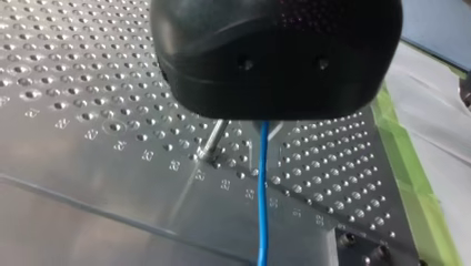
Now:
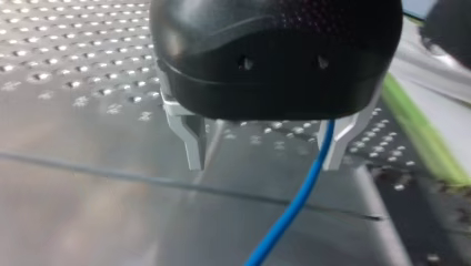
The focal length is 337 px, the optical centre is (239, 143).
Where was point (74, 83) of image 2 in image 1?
[62, 105]
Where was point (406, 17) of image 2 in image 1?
[450, 67]
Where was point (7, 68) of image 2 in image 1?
[5, 83]
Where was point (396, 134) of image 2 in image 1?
[386, 200]
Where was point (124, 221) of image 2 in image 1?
[56, 251]
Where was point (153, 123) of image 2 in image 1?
[124, 154]
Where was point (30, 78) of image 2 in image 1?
[22, 95]
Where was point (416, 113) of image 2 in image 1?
[420, 178]
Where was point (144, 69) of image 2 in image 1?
[137, 97]
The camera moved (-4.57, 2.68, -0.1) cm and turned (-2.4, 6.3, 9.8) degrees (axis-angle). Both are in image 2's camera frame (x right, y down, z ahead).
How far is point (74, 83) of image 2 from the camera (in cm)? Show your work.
Match in image 1: (62, 105)
Lens distortion: small
With the camera's turn undone = (62, 105) rotated by (2.4, -6.3, -9.8) degrees = (5, 124)
Parallax in x = 5 - 74 = -69 px
Pixels from centre = 5 - 239 = -234 px
Depth = (focal length * move right - pixels from centre * move ahead) / parallax = (337 * (-4.57) - (-234) * (-0.1)) / (-69) = (-1540.09 - 23.4) / (-69) = -1563.49 / (-69) = 22.7 cm
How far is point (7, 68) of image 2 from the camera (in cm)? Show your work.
Match in image 1: (5, 83)
Lens distortion: small
With the camera's turn undone = (5, 83) rotated by (2.4, -6.3, -9.8) degrees = (-65, 110)
Parallax in x = -65 - 7 = -72 px
Pixels from centre = -65 - 239 = -304 px
Depth = (focal length * move right - pixels from centre * move ahead) / parallax = (337 * (-4.57) - (-304) * (-0.1)) / (-72) = (-1540.09 - 30.4) / (-72) = -1570.49 / (-72) = 21.8 cm
